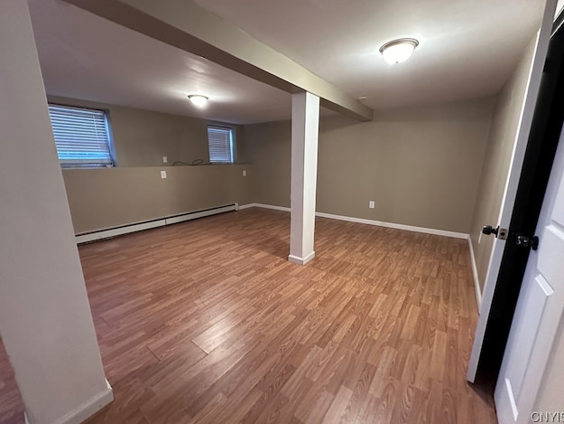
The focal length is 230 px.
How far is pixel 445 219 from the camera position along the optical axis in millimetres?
3779

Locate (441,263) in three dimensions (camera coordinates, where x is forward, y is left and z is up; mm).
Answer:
(2845, -1933, -624)

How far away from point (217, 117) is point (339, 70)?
10.8 feet

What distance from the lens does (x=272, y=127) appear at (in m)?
5.45

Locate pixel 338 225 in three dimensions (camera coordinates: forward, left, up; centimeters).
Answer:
(444, -107, -26)

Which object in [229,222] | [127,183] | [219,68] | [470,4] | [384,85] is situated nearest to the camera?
[470,4]

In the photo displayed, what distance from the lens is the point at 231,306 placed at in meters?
2.01

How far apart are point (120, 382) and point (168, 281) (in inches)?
44.1

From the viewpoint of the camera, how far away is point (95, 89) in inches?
114

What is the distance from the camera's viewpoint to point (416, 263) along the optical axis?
112 inches

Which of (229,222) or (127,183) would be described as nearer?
(127,183)

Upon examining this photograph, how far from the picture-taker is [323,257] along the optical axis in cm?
302

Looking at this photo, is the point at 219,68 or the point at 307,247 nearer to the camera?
the point at 219,68

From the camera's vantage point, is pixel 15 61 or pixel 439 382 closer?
pixel 15 61

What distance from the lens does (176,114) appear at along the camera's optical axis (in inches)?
182

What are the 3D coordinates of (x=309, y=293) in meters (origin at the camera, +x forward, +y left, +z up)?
(2.20, -0.26, -0.76)

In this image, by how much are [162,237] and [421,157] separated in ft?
14.3

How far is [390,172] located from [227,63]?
3.39 meters

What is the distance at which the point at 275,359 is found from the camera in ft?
4.87

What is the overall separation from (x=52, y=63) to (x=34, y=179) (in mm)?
2034

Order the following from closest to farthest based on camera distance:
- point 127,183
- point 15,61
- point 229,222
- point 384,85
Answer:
point 15,61 → point 384,85 → point 127,183 → point 229,222

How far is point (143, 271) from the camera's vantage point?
8.51 feet

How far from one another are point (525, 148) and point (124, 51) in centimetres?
260
